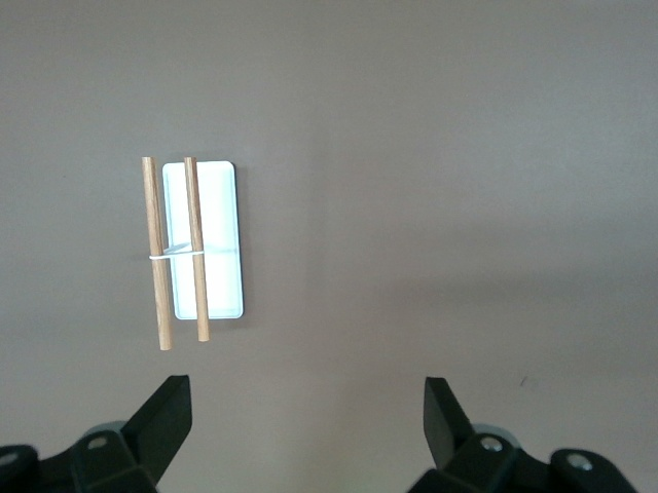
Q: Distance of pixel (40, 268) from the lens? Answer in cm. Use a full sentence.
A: Measured from the camera, pixel (40, 268) is 62.0 cm away.
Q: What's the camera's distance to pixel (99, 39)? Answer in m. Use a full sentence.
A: Pixel (99, 39) appears at a camera distance of 0.574 m.
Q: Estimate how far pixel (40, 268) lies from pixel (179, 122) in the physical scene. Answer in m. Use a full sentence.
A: Pixel (40, 268) lies at a distance from pixel (179, 122) of about 0.319 m.
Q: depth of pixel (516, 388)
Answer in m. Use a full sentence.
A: From the viewpoint of this photo, pixel (516, 388) is 0.647 m away.
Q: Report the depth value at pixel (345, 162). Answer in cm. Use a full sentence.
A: From the lens, pixel (345, 162) is about 59.8 cm away.
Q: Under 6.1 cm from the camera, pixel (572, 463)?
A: Nope.
